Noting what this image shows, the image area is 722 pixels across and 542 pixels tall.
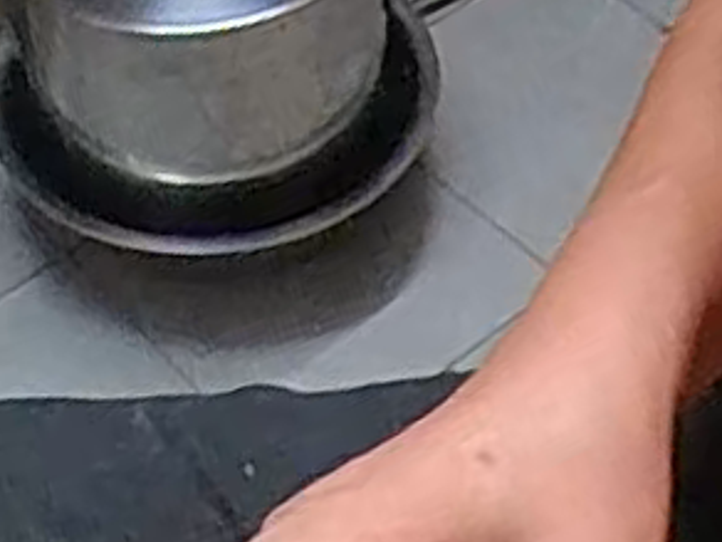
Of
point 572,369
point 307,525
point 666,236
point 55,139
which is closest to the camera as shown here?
point 307,525

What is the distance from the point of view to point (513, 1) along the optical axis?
1489 mm

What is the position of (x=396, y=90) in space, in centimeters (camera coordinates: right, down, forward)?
(3.0, -15.3, 122.5)

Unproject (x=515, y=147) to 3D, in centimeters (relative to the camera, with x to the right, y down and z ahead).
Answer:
(14.0, -11.3, 133.4)

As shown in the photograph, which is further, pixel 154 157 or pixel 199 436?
pixel 154 157

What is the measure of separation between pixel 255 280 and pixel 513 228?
255mm

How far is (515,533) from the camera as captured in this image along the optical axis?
0.279m

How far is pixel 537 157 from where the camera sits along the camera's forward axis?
1.342m

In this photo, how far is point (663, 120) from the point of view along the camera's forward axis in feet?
1.278

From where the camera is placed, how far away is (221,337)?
119.5 centimetres

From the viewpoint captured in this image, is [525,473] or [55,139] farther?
[55,139]

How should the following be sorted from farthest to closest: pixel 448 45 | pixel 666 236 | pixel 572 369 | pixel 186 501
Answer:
1. pixel 448 45
2. pixel 186 501
3. pixel 666 236
4. pixel 572 369

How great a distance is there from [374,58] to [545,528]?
3.045ft

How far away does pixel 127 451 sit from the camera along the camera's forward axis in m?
0.519

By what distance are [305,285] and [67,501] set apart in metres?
0.730

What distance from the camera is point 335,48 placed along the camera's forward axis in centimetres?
112.7

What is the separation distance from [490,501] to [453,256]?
3.314 feet

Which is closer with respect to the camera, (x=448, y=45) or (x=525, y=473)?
(x=525, y=473)

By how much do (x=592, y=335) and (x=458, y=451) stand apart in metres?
0.050

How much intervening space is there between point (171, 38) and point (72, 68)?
21.5 cm

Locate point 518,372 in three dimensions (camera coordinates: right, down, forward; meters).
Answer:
(0.033, 0.021, 0.315)

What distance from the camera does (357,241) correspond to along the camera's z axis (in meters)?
1.245

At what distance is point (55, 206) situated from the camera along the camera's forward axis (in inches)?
47.08
